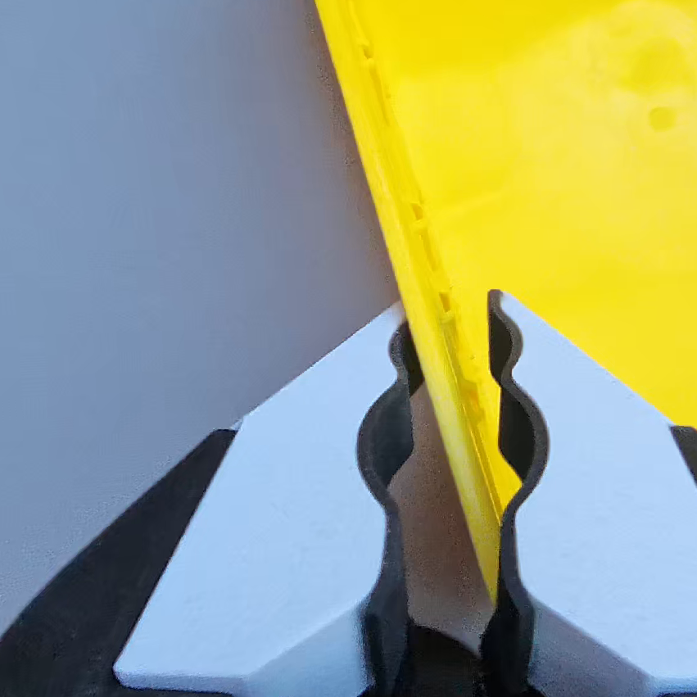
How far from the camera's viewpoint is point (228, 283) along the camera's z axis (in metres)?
0.25

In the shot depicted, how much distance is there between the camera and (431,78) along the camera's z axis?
0.25 metres

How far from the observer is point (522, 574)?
0.07 metres

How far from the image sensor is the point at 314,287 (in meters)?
0.24

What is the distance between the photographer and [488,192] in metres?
0.23

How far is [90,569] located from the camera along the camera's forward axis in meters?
0.08

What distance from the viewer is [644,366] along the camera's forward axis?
20.1 centimetres
